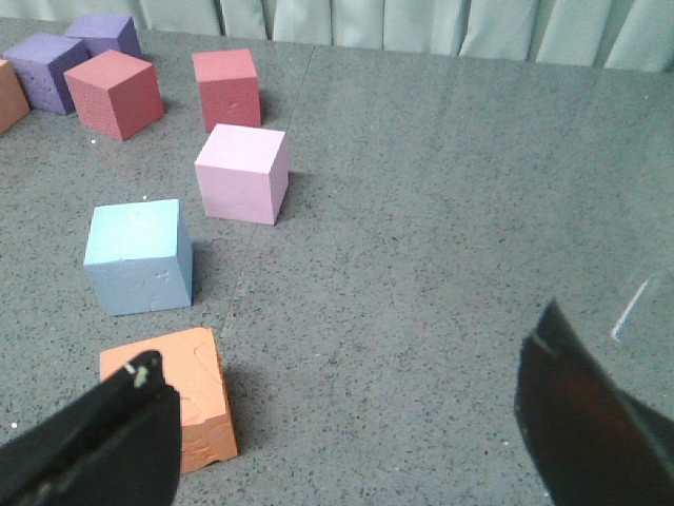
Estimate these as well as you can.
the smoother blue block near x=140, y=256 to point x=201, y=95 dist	9.0 inches
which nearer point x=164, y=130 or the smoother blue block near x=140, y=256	the smoother blue block near x=140, y=256
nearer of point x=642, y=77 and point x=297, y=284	point x=297, y=284
